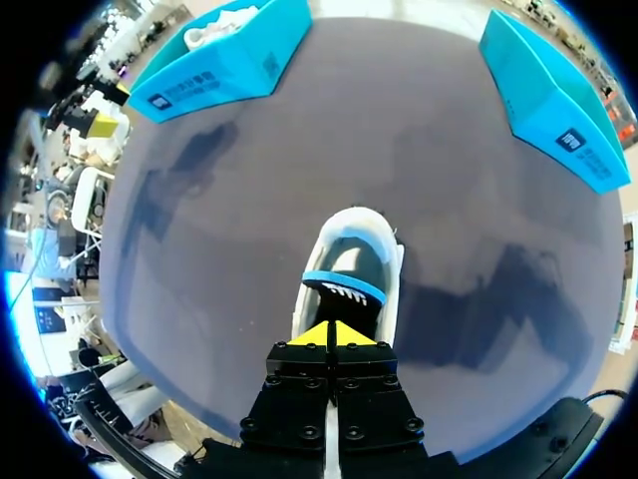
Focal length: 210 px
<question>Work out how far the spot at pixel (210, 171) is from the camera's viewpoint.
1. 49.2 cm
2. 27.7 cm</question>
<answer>2</answer>
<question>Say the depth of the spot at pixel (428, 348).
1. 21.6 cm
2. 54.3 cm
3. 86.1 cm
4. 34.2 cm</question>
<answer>1</answer>
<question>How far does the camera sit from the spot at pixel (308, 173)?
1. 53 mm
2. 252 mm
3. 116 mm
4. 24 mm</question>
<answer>2</answer>
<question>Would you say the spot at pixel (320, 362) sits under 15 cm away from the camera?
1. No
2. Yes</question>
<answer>2</answer>
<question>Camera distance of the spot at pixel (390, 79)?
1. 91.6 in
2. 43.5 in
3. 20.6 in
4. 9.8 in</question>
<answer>4</answer>
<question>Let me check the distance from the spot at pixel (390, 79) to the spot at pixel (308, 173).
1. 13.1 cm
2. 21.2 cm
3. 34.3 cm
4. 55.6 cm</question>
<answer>2</answer>
